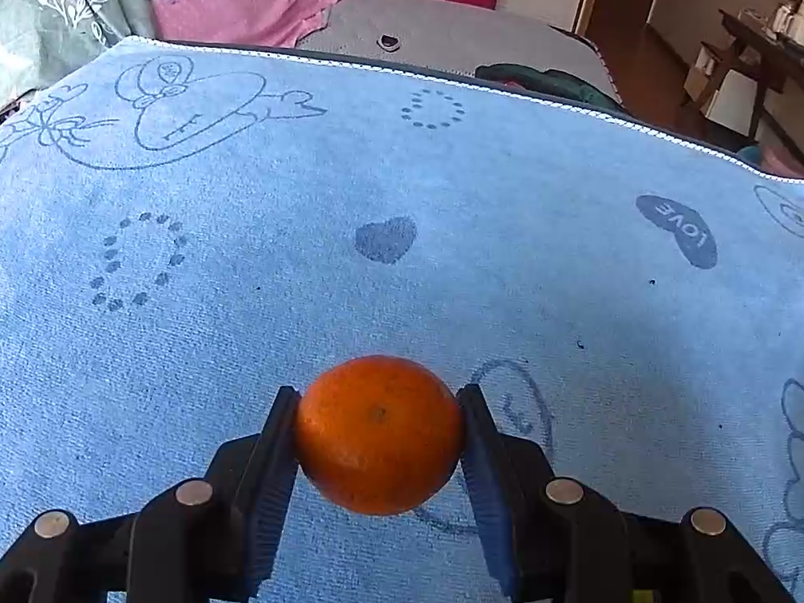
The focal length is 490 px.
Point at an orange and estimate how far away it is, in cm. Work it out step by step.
Position in the image: (377, 425)
Endpoints: (295, 435), (461, 435)
Size in the image = 461 - 295 = 166 px
Real size ≈ 3.7 cm
Distance from the camera = focal length · real size / size in the image = 490 · 3.7 / 166 = 10.9 cm
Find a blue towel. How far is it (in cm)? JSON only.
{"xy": [191, 231], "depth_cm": 24.8}
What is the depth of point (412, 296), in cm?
23.7
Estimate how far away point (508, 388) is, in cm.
20.7
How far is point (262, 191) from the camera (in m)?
0.28
